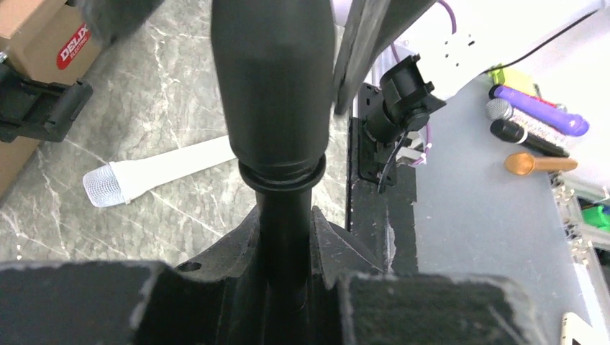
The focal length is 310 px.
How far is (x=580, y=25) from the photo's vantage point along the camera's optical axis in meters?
0.72

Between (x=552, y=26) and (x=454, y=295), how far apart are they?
0.42 metres

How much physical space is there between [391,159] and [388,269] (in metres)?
0.18

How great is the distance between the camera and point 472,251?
1.713 ft

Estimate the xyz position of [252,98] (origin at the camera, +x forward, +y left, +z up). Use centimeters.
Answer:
(6.5, 1.1, 1.6)

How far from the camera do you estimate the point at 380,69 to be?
0.63 m

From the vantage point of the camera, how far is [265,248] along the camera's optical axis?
0.301ft

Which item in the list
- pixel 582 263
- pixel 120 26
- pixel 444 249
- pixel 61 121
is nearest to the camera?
pixel 120 26

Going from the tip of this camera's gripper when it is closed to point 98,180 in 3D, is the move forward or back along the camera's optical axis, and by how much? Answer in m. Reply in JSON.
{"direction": "forward", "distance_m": 0.171}

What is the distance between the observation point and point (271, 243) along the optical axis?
0.312ft

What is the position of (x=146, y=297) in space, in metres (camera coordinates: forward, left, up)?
(0.033, 0.017, -0.013)

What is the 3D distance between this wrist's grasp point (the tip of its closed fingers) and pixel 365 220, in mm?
339

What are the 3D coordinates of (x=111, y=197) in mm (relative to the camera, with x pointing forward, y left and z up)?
(326, 204, -24)

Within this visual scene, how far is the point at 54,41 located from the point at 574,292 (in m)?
0.88

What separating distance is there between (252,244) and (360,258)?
0.03 meters

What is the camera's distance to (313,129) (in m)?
0.07

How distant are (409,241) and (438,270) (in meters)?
0.07

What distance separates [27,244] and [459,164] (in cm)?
65.4

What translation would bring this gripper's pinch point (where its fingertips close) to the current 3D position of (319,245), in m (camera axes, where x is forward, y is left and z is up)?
(-0.056, -0.011, -0.004)

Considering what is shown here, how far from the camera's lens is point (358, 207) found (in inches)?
18.70

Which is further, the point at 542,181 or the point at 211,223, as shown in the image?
the point at 542,181

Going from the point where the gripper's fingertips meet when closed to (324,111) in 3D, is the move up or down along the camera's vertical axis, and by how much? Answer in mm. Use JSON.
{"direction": "up", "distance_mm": 32}

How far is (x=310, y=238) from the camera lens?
0.343ft

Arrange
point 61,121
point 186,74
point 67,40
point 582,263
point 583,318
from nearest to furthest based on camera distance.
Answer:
point 61,121 < point 67,40 < point 186,74 < point 583,318 < point 582,263

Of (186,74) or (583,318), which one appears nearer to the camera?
(186,74)

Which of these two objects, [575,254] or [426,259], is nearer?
[426,259]

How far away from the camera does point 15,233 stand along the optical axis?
1.028ft
